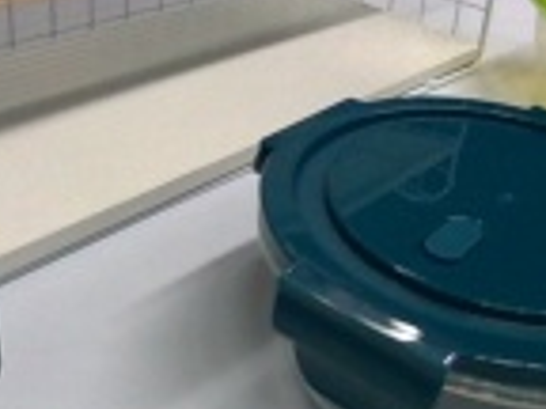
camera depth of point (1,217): 12in.
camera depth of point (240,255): 13in.
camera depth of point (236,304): 12in.
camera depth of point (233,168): 15in.
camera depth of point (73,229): 13in.
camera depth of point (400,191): 10in.
